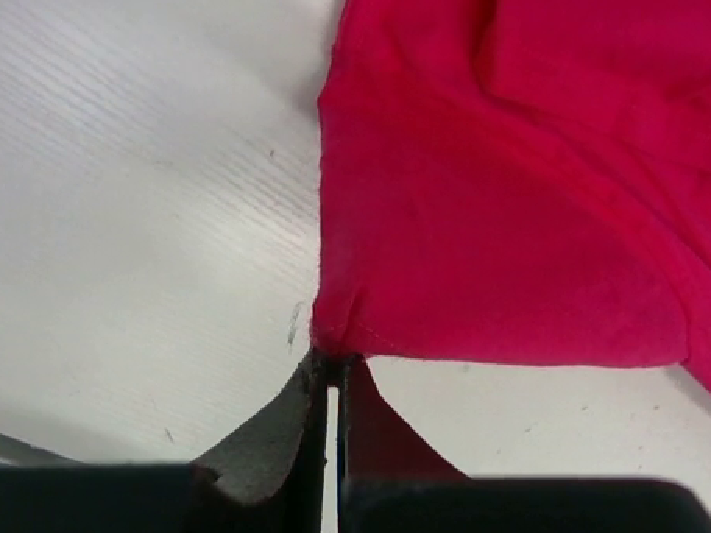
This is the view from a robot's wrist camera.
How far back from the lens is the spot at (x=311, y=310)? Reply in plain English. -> The depth of the spot at (x=311, y=310) is 0.289 m.
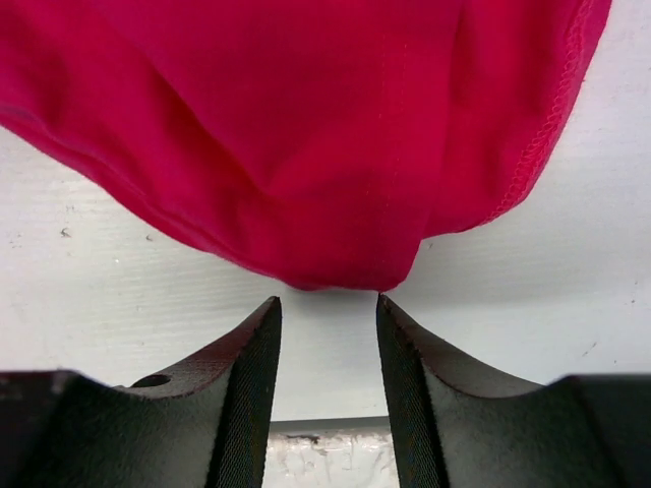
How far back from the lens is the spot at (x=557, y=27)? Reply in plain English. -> The depth of the spot at (x=557, y=27) is 0.098 m.
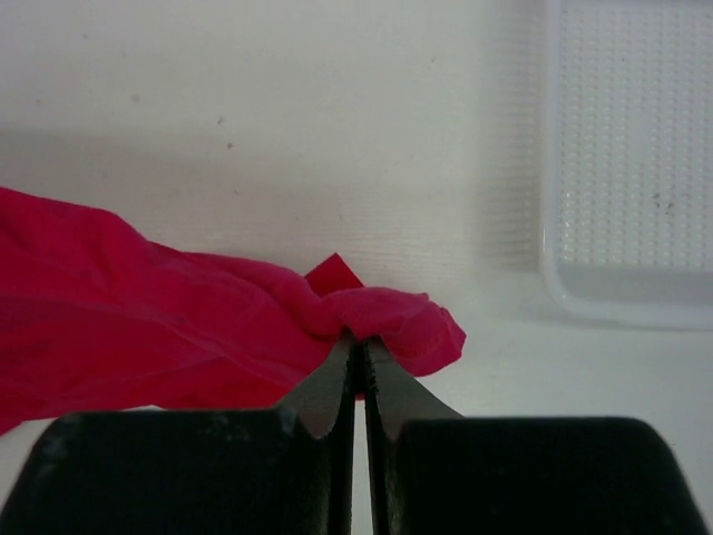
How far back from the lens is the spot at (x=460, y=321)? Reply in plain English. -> The depth of the spot at (x=460, y=321) is 0.430 m.
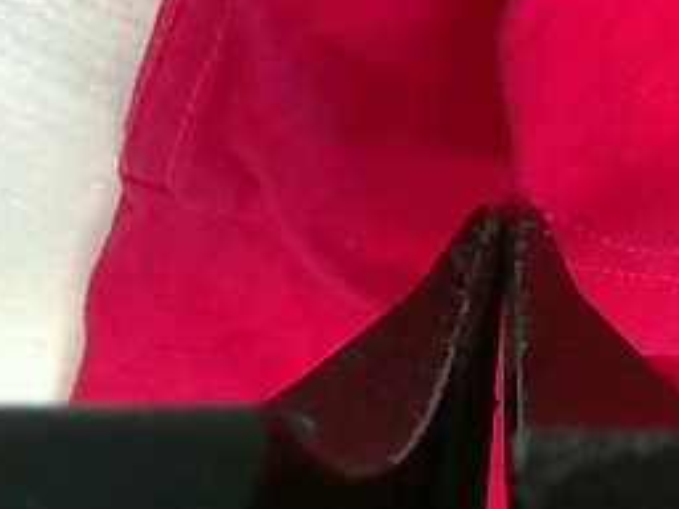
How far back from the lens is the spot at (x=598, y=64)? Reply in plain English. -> The depth of the spot at (x=598, y=64) is 0.161 m.
